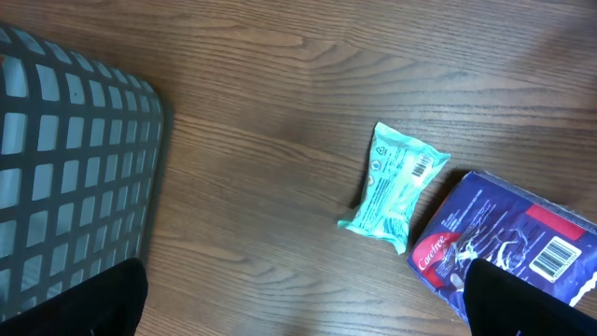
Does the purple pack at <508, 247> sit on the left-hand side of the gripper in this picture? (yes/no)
no
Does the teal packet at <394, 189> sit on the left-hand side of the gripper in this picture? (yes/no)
no
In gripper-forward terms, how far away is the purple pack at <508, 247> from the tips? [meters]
In the gripper's forward direction, the gap from the tips to the purple pack at <508, 247> measures 0.125 meters.
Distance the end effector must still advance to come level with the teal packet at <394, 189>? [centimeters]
Depth-wise, along the approach, the teal packet at <394, 189> lies in front of the fingers by 21.6 centimeters.
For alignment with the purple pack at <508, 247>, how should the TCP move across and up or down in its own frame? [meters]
The sideways and vertical offset from the gripper's axis to the purple pack at <508, 247> is 0.174 meters to the right and 0.096 meters down.
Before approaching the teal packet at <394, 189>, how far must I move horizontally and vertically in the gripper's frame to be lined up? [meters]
The sideways and vertical offset from the gripper's axis to the teal packet at <394, 189> is 0.103 meters to the right and 0.093 meters down.
